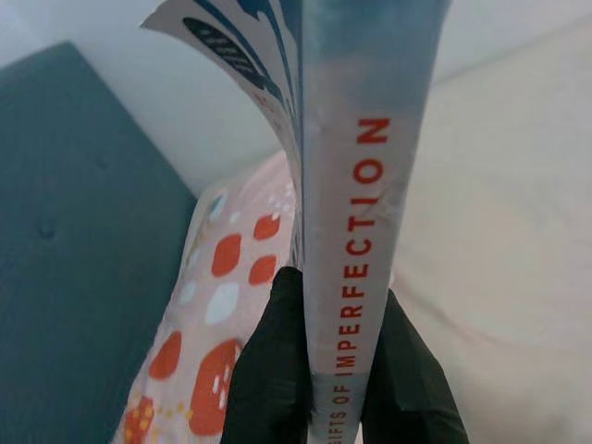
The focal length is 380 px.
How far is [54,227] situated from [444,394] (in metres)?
0.64

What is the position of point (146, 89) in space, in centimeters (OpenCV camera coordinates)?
(-34.9, -30.4, 86.0)

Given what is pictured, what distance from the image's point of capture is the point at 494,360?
0.41 metres

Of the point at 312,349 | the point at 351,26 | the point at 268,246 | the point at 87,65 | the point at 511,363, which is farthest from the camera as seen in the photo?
the point at 87,65

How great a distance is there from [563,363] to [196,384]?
0.37m

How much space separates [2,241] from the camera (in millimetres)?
484

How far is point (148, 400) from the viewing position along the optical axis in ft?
1.37

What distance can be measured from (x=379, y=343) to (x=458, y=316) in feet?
1.45

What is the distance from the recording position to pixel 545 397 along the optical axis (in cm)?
35.9

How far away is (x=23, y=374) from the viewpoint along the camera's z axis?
44.4cm

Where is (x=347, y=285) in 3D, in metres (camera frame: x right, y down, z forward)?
(0.008, 0.010, 0.059)

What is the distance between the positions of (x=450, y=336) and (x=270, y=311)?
434mm

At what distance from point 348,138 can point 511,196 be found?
1.934 feet

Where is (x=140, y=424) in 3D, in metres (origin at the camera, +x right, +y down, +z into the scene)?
(-0.170, 0.216, 0.400)

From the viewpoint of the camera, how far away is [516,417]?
35.9 cm

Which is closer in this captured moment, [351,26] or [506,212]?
[351,26]

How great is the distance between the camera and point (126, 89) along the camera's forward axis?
33.79 inches

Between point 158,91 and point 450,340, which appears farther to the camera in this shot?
point 158,91

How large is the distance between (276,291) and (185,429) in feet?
1.18

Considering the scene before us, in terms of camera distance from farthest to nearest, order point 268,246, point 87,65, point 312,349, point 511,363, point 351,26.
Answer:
point 87,65
point 268,246
point 511,363
point 312,349
point 351,26

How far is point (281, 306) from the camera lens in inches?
3.03

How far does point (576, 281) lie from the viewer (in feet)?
1.40

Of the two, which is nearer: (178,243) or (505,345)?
(505,345)
